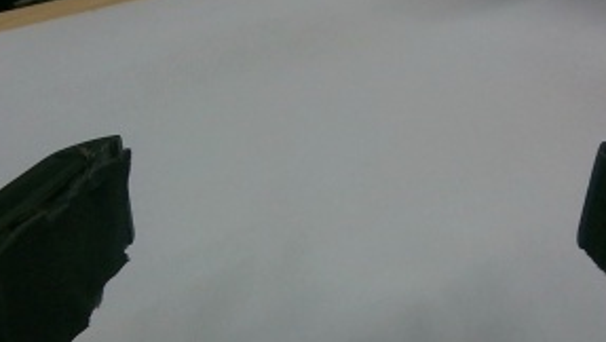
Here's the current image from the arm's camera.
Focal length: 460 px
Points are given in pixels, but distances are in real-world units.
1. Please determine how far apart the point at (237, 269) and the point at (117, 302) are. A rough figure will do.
Around 2 in, point to point.
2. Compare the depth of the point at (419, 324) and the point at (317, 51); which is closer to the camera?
It's the point at (419, 324).
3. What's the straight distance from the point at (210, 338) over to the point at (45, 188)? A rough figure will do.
I get 5 in.
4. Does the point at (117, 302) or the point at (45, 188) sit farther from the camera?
I think the point at (117, 302).
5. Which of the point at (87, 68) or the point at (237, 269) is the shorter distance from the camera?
Closer: the point at (237, 269)
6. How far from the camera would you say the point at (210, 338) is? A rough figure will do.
The point at (210, 338) sits about 7 in away.
